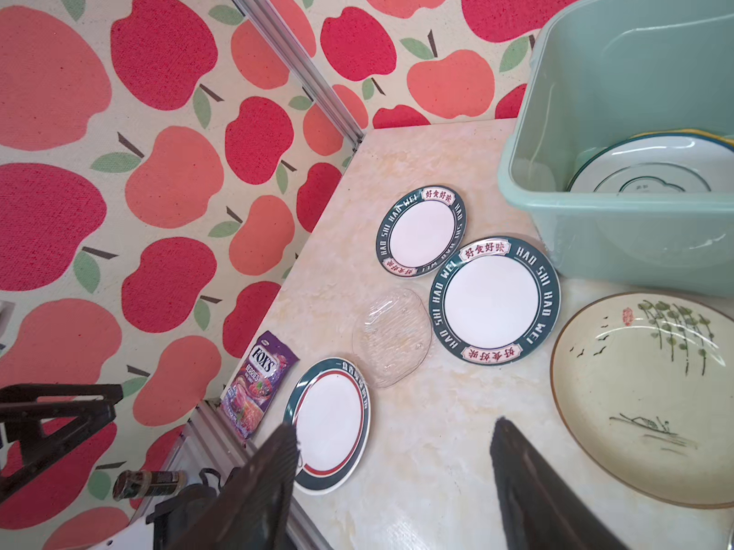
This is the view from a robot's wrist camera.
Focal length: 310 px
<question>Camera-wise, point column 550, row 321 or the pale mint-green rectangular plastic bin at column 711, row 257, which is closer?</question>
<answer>pale mint-green rectangular plastic bin at column 711, row 257</answer>
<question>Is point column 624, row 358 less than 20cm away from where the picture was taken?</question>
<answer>Nope</answer>
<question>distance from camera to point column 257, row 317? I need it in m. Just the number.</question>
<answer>0.797</answer>
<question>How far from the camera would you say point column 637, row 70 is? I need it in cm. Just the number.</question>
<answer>32.0</answer>
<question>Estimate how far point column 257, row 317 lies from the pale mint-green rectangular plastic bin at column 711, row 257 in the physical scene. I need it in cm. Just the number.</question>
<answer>80.0</answer>
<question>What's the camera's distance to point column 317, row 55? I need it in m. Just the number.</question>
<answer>0.692</answer>
